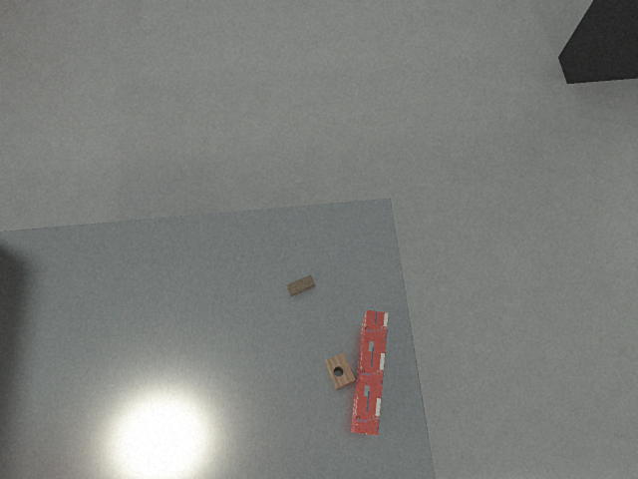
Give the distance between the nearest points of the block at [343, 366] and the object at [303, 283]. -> Around 177 millimetres.
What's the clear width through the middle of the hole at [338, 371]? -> Around 21 millimetres.
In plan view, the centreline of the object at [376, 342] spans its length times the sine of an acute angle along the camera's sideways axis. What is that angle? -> Around 9°.
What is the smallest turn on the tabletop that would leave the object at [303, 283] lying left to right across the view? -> Around 24°.
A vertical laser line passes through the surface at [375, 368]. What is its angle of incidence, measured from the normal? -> Around 0°.
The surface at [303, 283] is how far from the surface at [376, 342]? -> Around 250 millimetres.
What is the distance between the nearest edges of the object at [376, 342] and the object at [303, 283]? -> Around 143 millimetres.
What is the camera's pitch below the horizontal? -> Around 68°.
